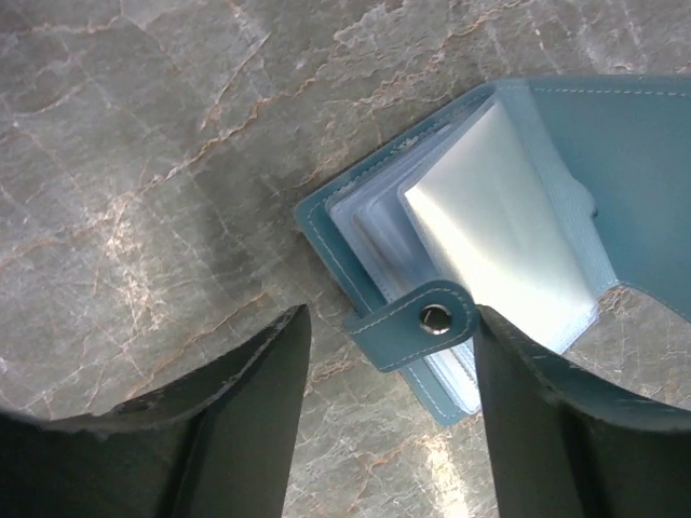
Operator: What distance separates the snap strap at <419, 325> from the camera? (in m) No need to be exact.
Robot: approximately 0.13 meters
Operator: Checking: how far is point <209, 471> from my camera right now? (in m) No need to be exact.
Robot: approximately 0.07 meters
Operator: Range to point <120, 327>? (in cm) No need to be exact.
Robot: approximately 16 centimeters
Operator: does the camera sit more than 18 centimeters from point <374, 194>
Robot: no
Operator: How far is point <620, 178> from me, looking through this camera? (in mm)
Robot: approximately 134 millimeters
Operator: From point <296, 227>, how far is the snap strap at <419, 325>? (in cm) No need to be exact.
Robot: approximately 6 centimeters
